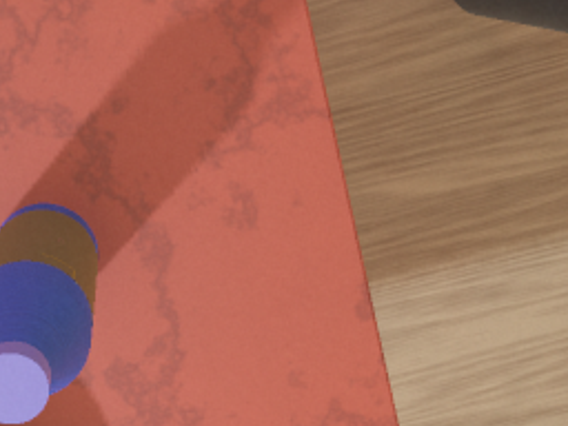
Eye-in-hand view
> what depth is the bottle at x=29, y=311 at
0.42 m
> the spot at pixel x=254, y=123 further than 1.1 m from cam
no
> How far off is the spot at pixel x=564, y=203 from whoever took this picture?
1.34 m
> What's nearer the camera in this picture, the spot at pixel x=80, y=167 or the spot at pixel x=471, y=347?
the spot at pixel x=80, y=167
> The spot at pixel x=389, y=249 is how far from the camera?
1.32 m
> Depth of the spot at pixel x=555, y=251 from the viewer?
1.36 m
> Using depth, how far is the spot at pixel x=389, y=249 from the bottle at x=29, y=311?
0.93 m
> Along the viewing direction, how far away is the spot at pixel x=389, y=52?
1.26 m
